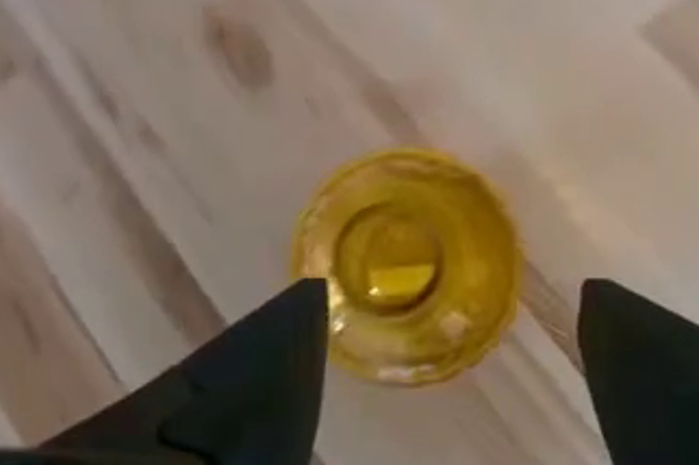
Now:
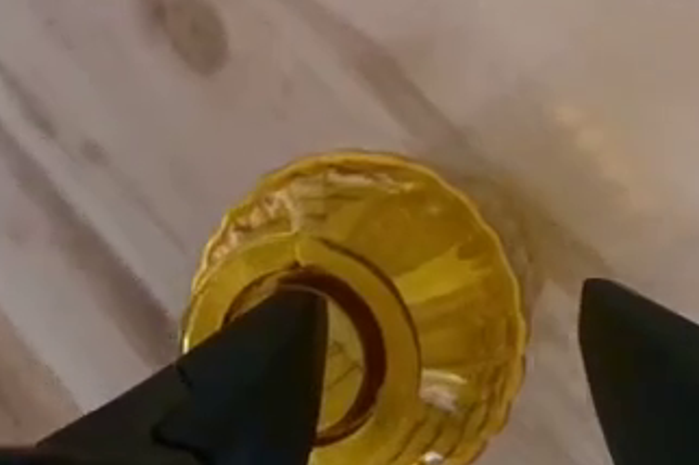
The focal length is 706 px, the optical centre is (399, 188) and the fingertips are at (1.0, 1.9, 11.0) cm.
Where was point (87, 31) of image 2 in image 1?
[158, 43]
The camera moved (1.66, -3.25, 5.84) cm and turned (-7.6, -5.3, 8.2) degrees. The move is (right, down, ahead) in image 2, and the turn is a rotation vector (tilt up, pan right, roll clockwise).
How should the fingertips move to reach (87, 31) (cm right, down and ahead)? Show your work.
Same point in image 1: (158, 43)
Lens distortion: small
With the camera's turn undone = (158, 43) rotated by (7.6, 5.3, -8.2) degrees = (197, -20)
Shift in x = 197 - 87 = 110 px
Pixels from centre = 197 - 399 = -202 px
Depth = (focal length * move right - pixels from centre * move ahead) / shift = (706 * 1.66 - (-202) * 5.84) / 110 = (1171.96 - (-1179.68)) / 110 = 2351.64 / 110 = 21.4 cm
Right of the camera = (x - centre x) * depth / focal length = (87 - 399) * 21.4 / 706 = -9.5 cm
Down from the camera = (y - centre y) * depth / focal length = (31 - 188) * 21.4 / 706 = -4.8 cm
From the fingertips = (right, down, depth) - fingertips = (-9.5, -4.8, 21.4) - (1.0, 1.9, 11.0) = (-10.5, -6.7, 10.4) cm
If I closed now, would that point be between the fingertips? no
